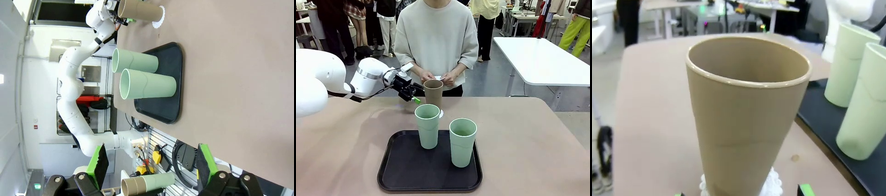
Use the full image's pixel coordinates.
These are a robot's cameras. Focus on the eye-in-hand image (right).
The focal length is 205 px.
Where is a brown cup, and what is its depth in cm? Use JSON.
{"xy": [745, 117], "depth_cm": 11.3}
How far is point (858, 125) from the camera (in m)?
0.241
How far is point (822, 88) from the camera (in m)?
0.423
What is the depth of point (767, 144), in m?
0.135
